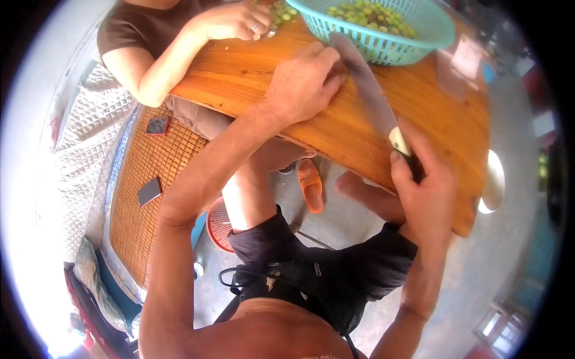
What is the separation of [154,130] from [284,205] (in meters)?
0.976

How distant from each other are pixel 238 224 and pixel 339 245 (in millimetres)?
634

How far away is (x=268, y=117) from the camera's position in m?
0.213

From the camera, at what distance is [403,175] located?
165 mm

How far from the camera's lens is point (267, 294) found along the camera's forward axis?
0.377 m

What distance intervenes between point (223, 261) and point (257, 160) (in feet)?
2.748

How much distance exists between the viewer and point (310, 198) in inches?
34.55

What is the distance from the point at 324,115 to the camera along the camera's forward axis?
0.793 ft

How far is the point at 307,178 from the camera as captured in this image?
0.856 meters

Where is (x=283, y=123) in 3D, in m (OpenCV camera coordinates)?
(0.003, -0.077, 0.220)

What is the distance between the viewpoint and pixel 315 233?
2.885ft

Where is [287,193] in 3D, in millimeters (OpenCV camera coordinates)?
(37, 38, 931)

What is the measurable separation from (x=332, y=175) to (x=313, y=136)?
0.641m

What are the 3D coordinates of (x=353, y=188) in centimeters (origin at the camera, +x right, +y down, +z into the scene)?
(23.7, 0.9, 57.2)

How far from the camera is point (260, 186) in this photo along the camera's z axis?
39.2 centimetres

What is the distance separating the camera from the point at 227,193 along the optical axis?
0.375 metres
